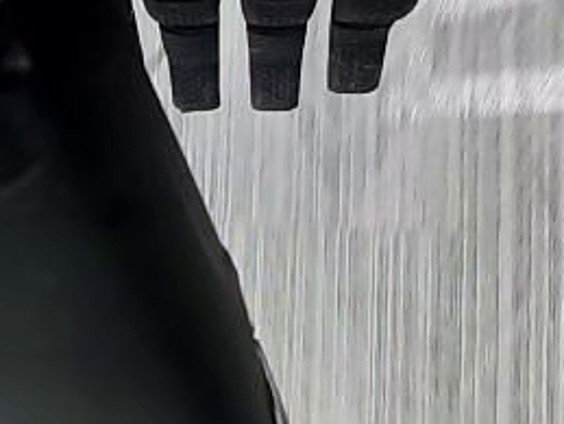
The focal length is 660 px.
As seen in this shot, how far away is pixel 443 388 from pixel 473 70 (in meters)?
0.356

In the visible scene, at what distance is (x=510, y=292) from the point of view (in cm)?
71.4

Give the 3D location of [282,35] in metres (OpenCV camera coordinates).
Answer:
(0.000, -0.038, 0.139)

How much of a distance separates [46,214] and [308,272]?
34.05 inches

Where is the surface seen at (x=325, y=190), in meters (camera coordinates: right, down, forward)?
(0.057, -0.030, 0.895)

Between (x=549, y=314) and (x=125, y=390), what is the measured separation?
2.252 ft

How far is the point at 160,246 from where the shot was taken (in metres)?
0.063

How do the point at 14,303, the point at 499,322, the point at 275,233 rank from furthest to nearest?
the point at 275,233 → the point at 499,322 → the point at 14,303

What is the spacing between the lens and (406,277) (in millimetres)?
804

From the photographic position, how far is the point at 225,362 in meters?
0.072

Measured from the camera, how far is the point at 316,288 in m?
0.899

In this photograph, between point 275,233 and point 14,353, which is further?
point 275,233

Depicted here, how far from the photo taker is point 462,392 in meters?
0.750

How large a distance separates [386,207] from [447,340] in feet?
0.555

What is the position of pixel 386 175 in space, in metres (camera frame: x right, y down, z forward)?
(0.127, -0.047, 0.826)

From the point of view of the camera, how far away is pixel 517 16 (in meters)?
0.715

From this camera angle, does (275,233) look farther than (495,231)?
Yes

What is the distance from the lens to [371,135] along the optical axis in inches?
33.26

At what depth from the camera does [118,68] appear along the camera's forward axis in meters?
0.058

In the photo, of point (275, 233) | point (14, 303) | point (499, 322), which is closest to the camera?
point (14, 303)

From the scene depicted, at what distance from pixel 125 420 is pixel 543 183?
687mm

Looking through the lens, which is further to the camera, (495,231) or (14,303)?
(495,231)
